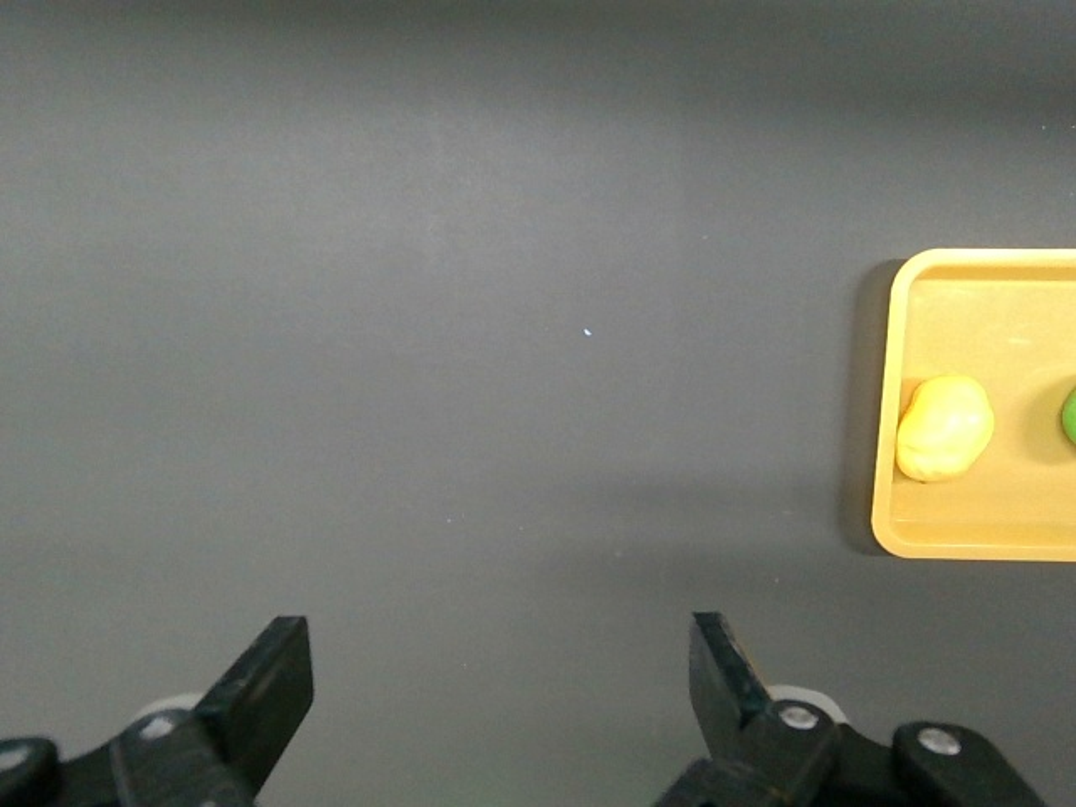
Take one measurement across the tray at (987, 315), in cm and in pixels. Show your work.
Real size: about 26.5 cm
Edges: (974, 249), (974, 559)
Size in the image = 559 - 249 = 310 px
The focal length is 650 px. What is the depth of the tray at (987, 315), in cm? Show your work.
Depth = focal length * real size / size in the image = 650 * 26.5 / 310 = 55.6 cm
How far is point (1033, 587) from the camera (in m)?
0.591
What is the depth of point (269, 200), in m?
0.570
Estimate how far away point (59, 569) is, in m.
0.631
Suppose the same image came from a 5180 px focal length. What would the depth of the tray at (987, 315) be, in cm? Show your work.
Depth = focal length * real size / size in the image = 5180 * 26.5 / 310 = 442.8 cm
